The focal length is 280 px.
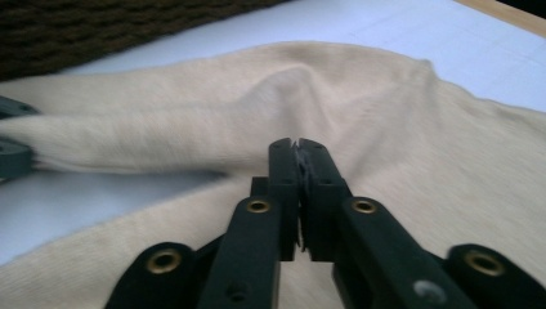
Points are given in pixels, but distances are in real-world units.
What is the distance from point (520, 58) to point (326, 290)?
276mm

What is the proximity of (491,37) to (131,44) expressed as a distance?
33.5 centimetres

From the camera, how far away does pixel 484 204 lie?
153 millimetres

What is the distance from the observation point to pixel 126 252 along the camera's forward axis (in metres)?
0.12

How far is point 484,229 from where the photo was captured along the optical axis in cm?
14.4

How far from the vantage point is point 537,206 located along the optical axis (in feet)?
0.50

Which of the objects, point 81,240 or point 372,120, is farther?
point 372,120

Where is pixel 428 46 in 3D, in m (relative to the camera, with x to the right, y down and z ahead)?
(0.144, -0.100, 0.258)

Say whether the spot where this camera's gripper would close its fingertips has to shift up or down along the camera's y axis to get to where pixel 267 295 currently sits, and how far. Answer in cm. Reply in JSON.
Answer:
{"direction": "down", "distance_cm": 1.8}

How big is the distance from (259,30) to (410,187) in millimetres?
195

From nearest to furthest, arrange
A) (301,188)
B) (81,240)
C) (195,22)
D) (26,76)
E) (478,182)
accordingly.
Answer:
(301,188) → (81,240) → (478,182) → (26,76) → (195,22)

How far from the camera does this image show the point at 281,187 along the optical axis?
79 millimetres

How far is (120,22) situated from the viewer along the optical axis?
0.725ft

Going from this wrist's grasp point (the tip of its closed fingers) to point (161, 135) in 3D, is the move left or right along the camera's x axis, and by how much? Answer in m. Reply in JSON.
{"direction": "left", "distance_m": 0.061}

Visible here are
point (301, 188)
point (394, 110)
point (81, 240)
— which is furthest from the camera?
point (394, 110)

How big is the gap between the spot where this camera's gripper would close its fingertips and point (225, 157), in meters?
0.05

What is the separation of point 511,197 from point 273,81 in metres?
0.15

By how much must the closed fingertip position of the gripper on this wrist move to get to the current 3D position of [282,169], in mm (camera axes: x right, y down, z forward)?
(-6, -2, -25)

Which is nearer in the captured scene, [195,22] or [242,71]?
[242,71]

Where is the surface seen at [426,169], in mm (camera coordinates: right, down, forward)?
(93, 9, 168)

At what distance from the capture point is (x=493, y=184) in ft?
0.53

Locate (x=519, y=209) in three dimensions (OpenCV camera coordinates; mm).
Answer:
(135, 30, 152)

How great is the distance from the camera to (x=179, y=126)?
138mm

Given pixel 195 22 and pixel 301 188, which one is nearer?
pixel 301 188

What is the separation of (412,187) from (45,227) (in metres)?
0.20

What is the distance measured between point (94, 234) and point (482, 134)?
0.24 m

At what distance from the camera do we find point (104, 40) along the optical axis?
8.79 inches
